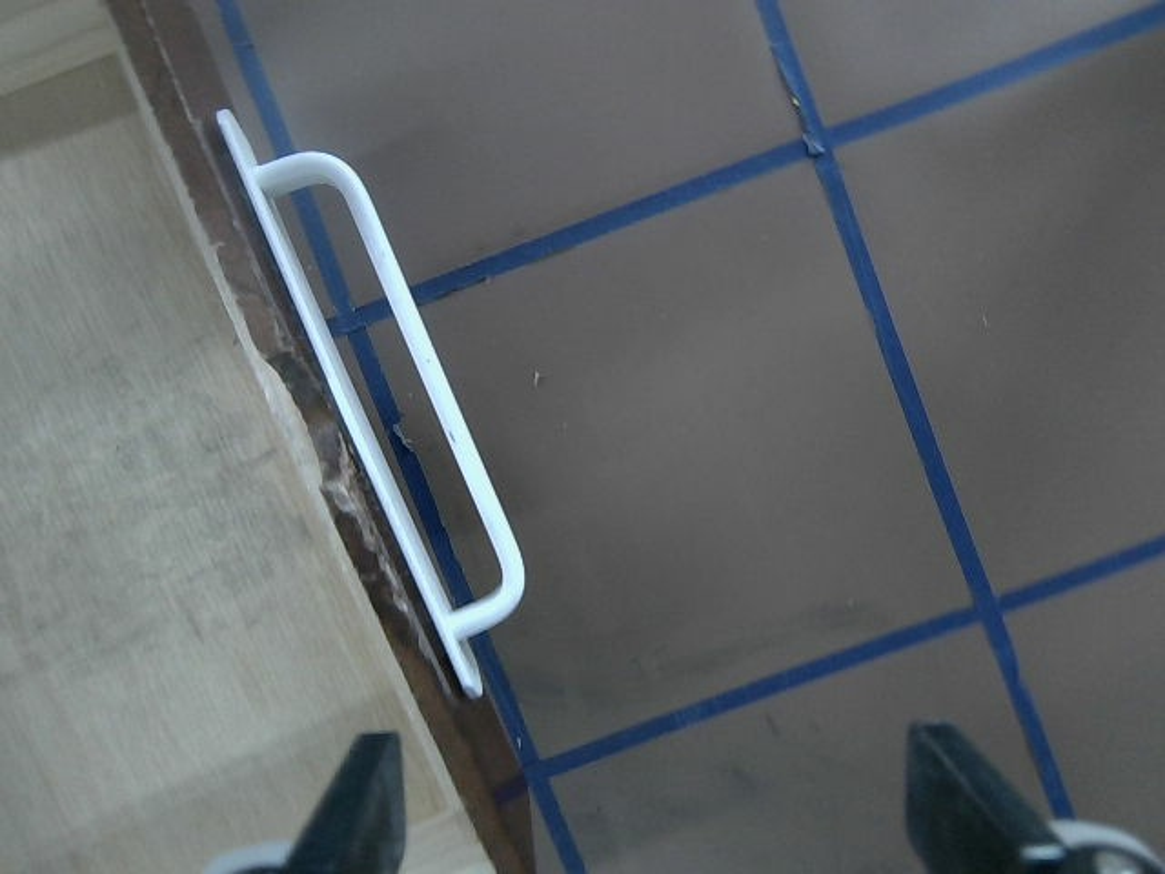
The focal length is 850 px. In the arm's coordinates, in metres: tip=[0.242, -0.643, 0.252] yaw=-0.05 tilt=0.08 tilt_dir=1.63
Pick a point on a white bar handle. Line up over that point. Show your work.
White bar handle: at (288, 173)
Where the gripper would land: (621, 548)
Error right in the image ~ -0.104 m
Error up in the image ~ 0.140 m
Image right, in the arm's axes = (cos(yaw), sin(yaw)) = (cos(-0.05), sin(-0.05)) = (0.999, -0.050)
Image up, in the arm's axes = (-sin(yaw), cos(yaw)) = (0.050, 0.999)
Move = error right * image right + error up * image up = -0.104 * (0.999, -0.050) + 0.140 * (0.050, 0.999) = (-0.097, 0.145) m
New position = tip + move = (0.242, -0.643) + (-0.097, 0.145) = (0.145, -0.498) m
Distance to move = sqrt((-0.097)**2 + 0.145**2) = 0.174 m
Lined up before moving (within 0.02 m)? 0.174 >= 0.02, so no
